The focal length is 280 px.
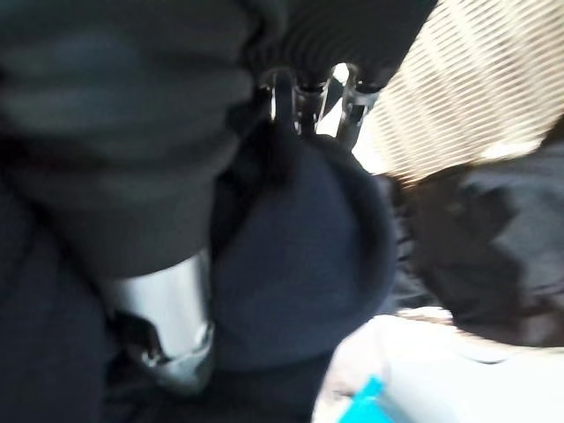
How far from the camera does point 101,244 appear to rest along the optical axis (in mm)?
59

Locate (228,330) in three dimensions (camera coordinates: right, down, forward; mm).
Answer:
(-11, 30, 80)

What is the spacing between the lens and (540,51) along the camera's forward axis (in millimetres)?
212

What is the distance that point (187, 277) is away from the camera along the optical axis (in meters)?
0.069

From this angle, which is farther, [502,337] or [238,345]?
[502,337]

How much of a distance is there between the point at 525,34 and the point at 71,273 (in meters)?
0.332

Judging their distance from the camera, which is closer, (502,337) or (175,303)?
(175,303)

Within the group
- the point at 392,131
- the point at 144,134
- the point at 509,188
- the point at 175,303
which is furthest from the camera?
the point at 392,131

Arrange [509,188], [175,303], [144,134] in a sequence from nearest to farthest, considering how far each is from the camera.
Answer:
[144,134] < [175,303] < [509,188]

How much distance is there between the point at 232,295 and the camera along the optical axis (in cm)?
7.7

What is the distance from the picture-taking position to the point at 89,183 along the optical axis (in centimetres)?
5.1

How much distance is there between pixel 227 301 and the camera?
7.7 cm

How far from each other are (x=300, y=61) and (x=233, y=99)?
1.09 inches

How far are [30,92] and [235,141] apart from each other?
0.037m

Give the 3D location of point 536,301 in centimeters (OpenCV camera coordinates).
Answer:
(22.9, 6.6, 23.7)

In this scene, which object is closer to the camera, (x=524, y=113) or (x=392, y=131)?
(x=524, y=113)

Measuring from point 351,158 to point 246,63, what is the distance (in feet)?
0.144

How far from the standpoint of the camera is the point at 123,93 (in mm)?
45

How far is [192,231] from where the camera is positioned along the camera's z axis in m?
0.065

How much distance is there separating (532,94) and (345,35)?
0.844ft

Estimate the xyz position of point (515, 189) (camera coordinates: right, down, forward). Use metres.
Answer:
(0.200, -0.029, 0.226)

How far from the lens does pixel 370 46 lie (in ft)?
0.242
